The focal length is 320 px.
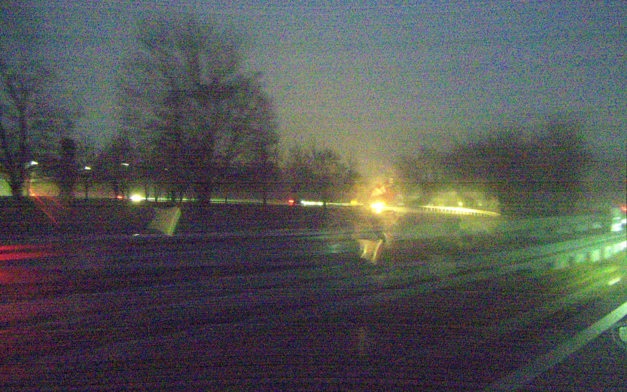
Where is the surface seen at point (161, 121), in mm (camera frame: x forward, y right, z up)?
(20681, -9962, 4784)

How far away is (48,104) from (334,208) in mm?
37522

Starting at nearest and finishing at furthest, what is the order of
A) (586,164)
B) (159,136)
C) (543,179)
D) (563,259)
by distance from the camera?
1. (563,259)
2. (159,136)
3. (586,164)
4. (543,179)

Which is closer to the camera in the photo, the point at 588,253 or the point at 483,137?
the point at 588,253

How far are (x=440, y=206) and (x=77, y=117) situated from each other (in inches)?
1887

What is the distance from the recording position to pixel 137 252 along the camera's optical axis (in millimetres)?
4744

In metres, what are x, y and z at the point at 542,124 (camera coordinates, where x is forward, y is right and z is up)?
(31.01, 21.88, 6.81)

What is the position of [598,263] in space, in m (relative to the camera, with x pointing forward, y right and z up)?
(7.35, 6.47, -1.43)

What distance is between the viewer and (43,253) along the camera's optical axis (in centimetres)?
411

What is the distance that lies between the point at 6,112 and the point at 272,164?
23769 mm

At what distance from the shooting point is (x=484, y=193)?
5231 centimetres

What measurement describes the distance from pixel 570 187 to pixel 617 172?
36.2 meters

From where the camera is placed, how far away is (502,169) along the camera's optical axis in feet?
132

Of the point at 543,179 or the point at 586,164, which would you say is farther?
the point at 543,179

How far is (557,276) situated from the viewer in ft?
19.5

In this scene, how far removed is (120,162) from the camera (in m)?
22.2

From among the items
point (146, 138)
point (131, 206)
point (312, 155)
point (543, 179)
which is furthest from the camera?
point (312, 155)

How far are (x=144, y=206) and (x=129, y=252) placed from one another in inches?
1767

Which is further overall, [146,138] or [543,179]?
[543,179]

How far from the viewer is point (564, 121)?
98.0ft

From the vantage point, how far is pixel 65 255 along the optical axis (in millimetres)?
4257

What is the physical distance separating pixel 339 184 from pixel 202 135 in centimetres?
3167

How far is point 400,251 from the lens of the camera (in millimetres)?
8382
